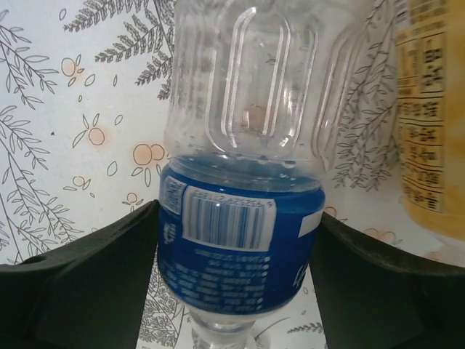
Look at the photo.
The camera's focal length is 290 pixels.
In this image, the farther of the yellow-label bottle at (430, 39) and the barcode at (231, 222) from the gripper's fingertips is the yellow-label bottle.
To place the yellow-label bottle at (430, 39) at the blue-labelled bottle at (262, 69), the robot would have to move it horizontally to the left in the image.
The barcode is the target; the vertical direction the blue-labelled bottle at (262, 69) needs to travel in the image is down.
